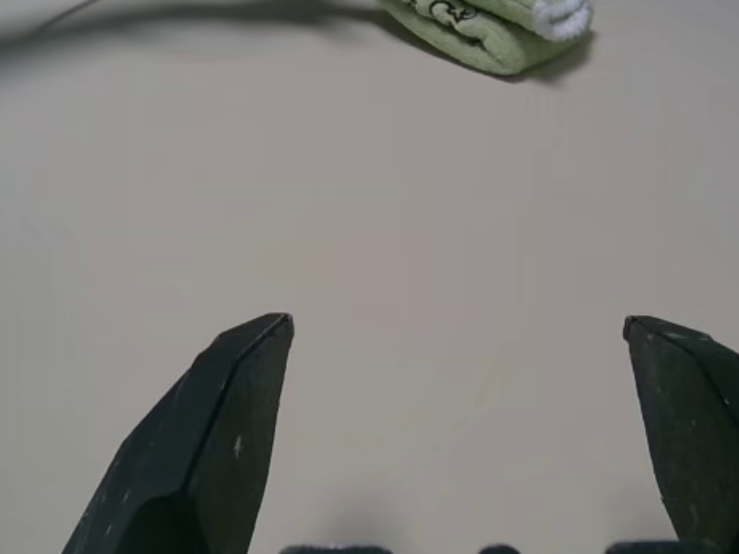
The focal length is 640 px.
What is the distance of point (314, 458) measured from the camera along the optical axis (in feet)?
0.552

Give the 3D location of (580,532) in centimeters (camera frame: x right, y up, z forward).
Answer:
(5.3, -6.4, 15.6)

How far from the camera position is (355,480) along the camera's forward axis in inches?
6.47

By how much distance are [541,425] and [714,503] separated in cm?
9.6

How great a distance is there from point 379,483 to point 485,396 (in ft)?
0.142

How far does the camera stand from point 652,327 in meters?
0.111

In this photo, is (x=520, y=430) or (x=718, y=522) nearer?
(x=718, y=522)

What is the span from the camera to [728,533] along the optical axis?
0.081 metres

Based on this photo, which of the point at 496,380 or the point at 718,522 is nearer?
the point at 718,522

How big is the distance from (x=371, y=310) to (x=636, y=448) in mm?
91

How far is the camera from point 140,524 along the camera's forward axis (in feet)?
0.245

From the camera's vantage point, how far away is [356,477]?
16.5cm

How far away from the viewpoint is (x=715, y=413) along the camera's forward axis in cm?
8.7

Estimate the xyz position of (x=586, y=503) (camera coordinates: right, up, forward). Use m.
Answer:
(0.057, -0.059, 0.162)

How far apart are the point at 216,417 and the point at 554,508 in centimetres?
10.8

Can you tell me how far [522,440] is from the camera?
0.176 m

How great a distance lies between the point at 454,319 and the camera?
0.209 metres

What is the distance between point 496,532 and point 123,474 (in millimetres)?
106

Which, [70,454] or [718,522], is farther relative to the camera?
[70,454]

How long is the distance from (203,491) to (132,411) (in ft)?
0.343

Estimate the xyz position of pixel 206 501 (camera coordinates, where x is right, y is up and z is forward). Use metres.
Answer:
(-0.021, -0.029, 0.083)
